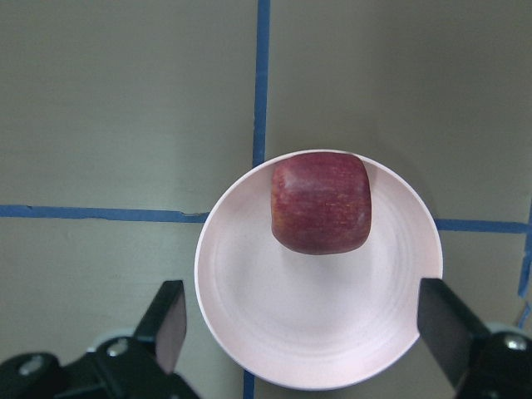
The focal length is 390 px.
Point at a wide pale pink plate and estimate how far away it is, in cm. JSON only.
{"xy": [317, 315], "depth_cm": 33.5}
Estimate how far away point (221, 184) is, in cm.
32.4
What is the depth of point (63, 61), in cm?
30.6
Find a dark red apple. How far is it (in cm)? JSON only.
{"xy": [322, 201], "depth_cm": 24.4}
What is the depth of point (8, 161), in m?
0.318
